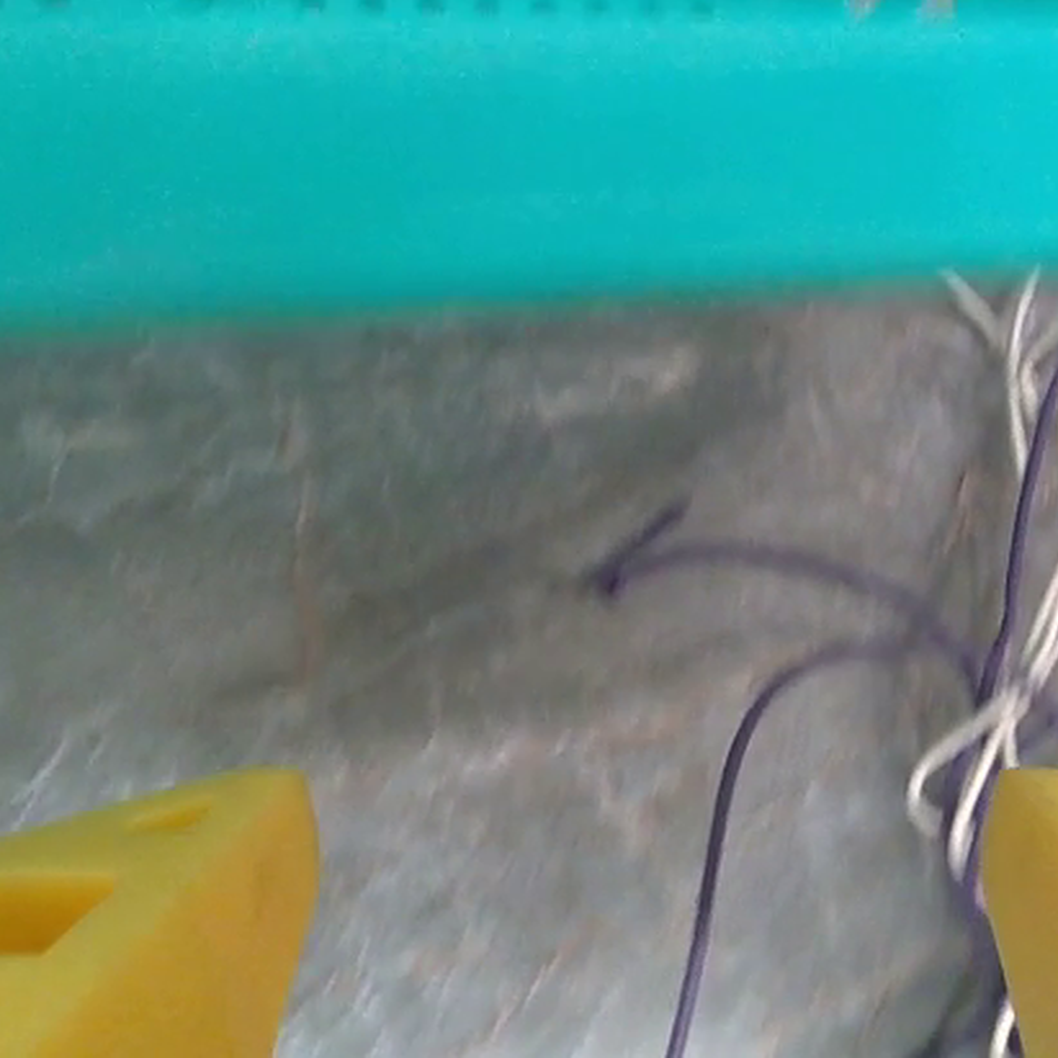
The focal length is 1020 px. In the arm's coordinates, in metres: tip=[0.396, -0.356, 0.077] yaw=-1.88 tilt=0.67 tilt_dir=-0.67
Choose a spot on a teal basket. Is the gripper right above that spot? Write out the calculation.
Teal basket: at (199, 68)
Going straight down, the gripper lands at: (547, 741)
Offset right in the picture ≈ -0.034 m
Offset up in the picture ≈ 0.045 m
Picture right, in the arm's axes = (cos(yaw), sin(yaw)) = (cos(-1.88), sin(-1.88)) = (-0.304, -0.953)
Picture up, in the arm's axes = (-sin(yaw), cos(yaw)) = (0.953, -0.304)
Move = offset right × picture right + offset up × picture up = -0.034 × (-0.304, -0.953) + 0.045 × (0.953, -0.304) = (0.053, 0.019) m
New position = tip + move = (0.396, -0.356) + (0.053, 0.019) = (0.449, -0.337) m
Length of the move = √(0.053² + 0.019²) = 0.056 m
Lined up (within 0.02 m)? 0.056 ≥ 0.02, so no
